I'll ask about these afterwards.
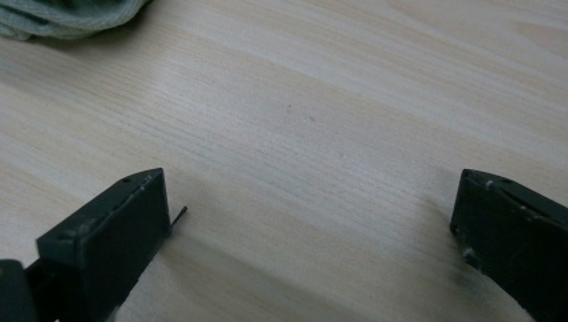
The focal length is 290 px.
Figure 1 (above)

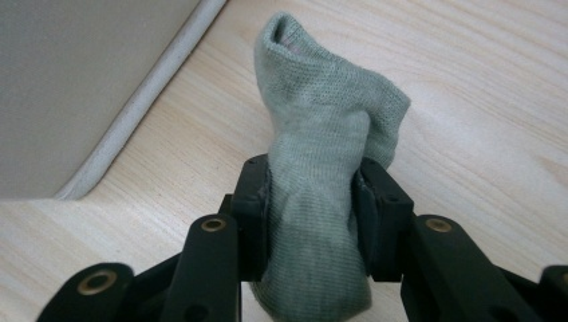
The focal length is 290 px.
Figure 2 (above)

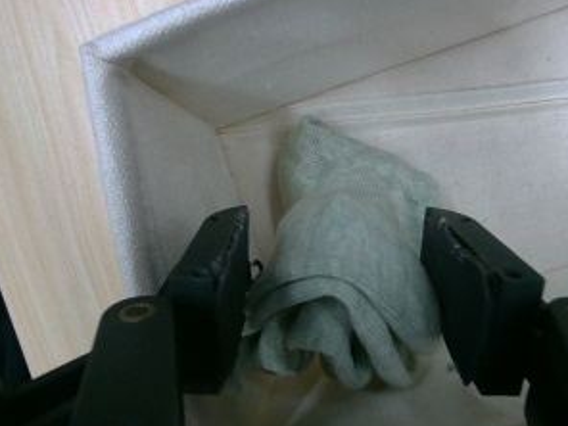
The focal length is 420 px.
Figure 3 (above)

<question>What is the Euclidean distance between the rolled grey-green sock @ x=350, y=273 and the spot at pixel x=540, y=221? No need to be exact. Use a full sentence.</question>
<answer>The Euclidean distance from the rolled grey-green sock @ x=350, y=273 to the spot at pixel x=540, y=221 measures 12 centimetres.</answer>
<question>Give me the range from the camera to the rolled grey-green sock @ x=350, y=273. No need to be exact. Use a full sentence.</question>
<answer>In this image, the depth of the rolled grey-green sock @ x=350, y=273 is roughly 9 centimetres.</answer>
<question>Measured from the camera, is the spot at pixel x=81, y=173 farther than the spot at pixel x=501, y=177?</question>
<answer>yep</answer>
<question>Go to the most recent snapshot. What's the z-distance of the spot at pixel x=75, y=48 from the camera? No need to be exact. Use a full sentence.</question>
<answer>The distance between the camera and the spot at pixel x=75, y=48 comes out to 19 centimetres.</answer>
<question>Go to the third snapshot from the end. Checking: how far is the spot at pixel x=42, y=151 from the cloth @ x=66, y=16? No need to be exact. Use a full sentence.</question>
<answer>The direct distance between the spot at pixel x=42, y=151 and the cloth @ x=66, y=16 works out to 5 centimetres.</answer>
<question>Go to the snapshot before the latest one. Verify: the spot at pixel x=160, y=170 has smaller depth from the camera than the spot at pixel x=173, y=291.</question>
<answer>nope</answer>
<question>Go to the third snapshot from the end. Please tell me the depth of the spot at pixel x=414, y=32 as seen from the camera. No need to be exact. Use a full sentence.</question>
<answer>The spot at pixel x=414, y=32 appears at a camera distance of 13 centimetres.</answer>
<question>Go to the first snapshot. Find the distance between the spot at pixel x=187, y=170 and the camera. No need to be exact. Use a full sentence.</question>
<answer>The range from the camera to the spot at pixel x=187, y=170 is 11 centimetres.</answer>
